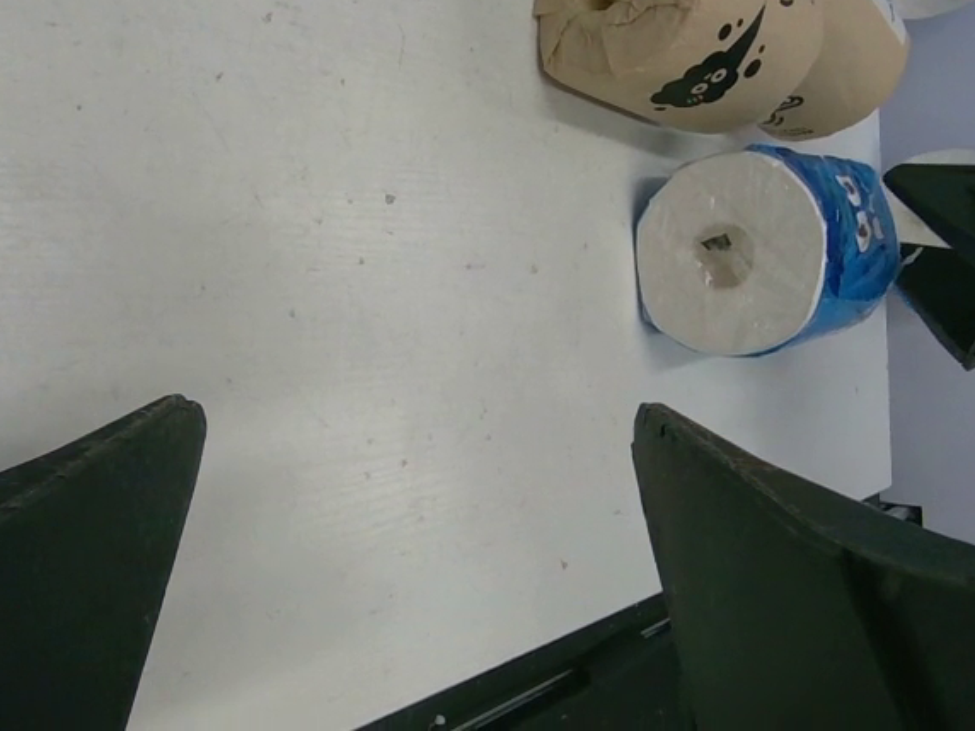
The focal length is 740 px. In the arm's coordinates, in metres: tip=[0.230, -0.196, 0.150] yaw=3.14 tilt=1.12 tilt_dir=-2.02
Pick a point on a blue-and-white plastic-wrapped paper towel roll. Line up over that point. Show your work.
Blue-and-white plastic-wrapped paper towel roll: at (766, 246)
Where the gripper would land: (158, 396)
Error right in the picture ≈ 0.271 m
Error up in the picture ≈ 0.073 m
Picture right, in the arm's axes = (cos(yaw), sin(yaw)) = (cos(3.14), sin(3.14)) = (-1.000, 0.002)
Picture up, in the arm's axes = (-sin(yaw), cos(yaw)) = (-0.002, -1.000)
Move = error right × picture right + error up × picture up = 0.271 × (-1.000, 0.002) + 0.073 × (-0.002, -1.000) = (-0.271, -0.072) m
Target = tip + move = (0.230, -0.196) + (-0.271, -0.072) = (-0.041, -0.268) m
Distance to move = √((-0.271)² + (-0.072)²) = 0.280 m
Lined up before moving (within 0.02 m)? 0.280 ≥ 0.02, so no
